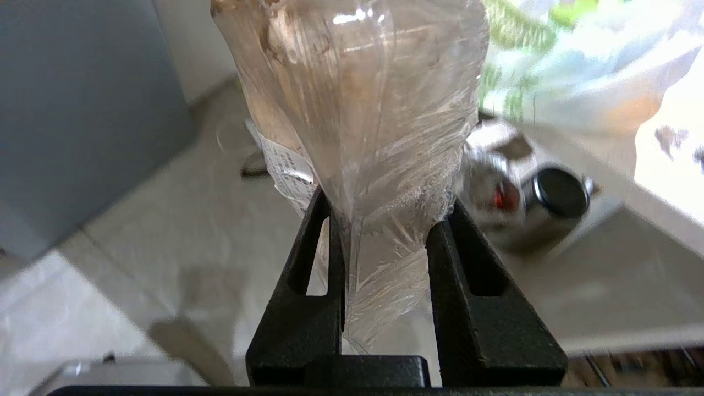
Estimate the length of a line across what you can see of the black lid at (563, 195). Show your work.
True span ≈ 18.3 cm
Endpoints: (539, 171), (582, 214)
Span in pixels = √((582 − 539)² + (214 − 171)²) = 61 px
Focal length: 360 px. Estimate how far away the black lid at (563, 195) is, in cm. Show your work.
Depth = focal length × true span / span in pixels = 360 × 18.3 / 61 = 108.0 cm
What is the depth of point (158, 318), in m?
1.012
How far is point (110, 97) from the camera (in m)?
0.876
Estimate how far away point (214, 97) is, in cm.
135.7
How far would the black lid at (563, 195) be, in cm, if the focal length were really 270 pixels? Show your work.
Depth = focal length × true span / span in pixels = 270 × 18.3 / 61 = 81.0 cm
